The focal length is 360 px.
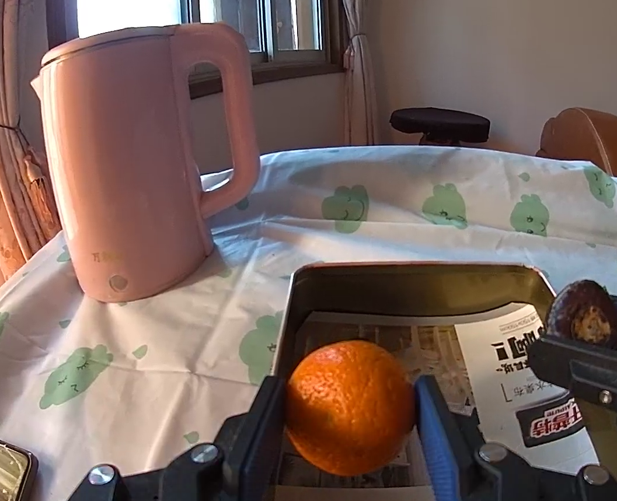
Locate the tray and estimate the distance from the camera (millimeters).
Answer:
(418, 275), 203 millimeters

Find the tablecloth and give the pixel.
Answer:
(447, 211)

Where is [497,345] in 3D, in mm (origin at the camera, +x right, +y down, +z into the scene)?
(113, 56, 188)

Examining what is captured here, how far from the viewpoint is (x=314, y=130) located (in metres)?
1.95

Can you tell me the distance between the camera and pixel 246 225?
0.34 m

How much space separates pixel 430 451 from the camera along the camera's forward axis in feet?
0.27

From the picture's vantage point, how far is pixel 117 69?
0.666 feet

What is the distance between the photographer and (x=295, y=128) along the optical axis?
5.844 ft

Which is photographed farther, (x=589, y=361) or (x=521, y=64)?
(x=521, y=64)

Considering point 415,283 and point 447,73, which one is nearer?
point 415,283

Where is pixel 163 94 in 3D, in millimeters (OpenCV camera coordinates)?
(-111, -120, 238)

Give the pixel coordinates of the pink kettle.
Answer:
(138, 164)

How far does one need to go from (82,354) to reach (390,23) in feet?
8.51

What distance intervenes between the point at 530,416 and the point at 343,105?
229.4 cm

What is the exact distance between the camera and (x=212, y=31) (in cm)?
23.2

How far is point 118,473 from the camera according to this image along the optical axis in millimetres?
64

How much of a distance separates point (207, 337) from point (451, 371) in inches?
6.09

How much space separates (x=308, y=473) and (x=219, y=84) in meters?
1.38

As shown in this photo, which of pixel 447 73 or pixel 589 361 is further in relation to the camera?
pixel 447 73

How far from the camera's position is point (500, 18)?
1715 millimetres
